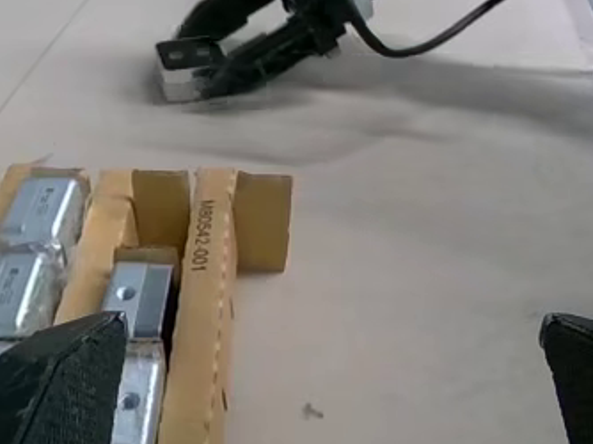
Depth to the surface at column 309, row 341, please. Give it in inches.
Its depth is about 11.2 inches.
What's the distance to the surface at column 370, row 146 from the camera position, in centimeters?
Somewhere near 39.7 centimeters.
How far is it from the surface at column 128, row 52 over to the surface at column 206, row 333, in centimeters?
Around 28.5 centimeters, point to point.
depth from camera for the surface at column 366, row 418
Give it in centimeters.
Around 25.8 centimeters.
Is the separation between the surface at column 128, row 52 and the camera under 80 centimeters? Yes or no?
yes
